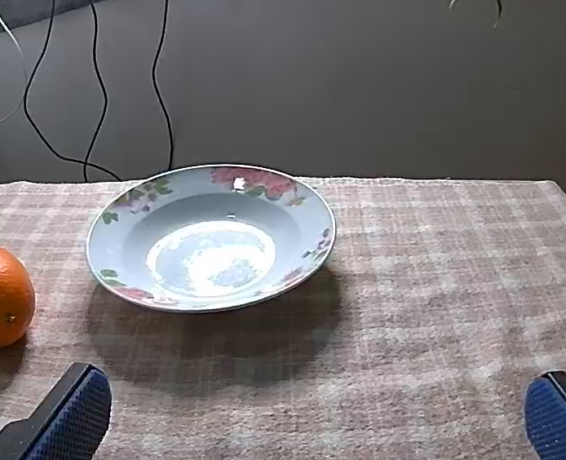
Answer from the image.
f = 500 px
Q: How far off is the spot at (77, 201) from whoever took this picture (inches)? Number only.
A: 17.6
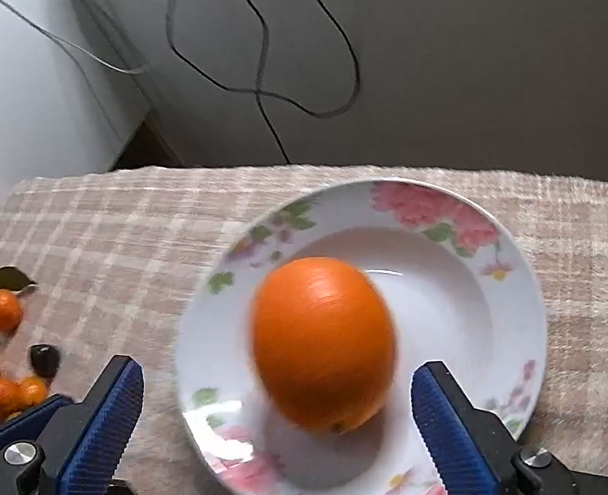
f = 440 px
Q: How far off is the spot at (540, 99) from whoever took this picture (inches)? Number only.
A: 19.2
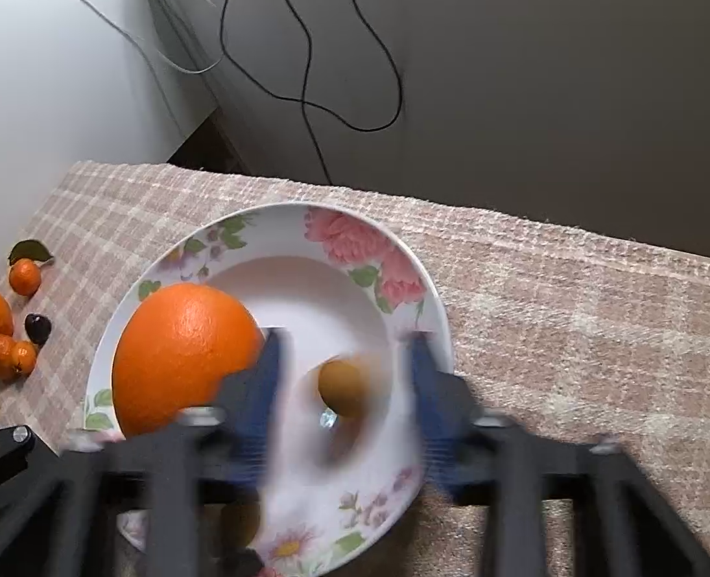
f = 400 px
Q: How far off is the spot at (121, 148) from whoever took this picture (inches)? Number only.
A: 20.6
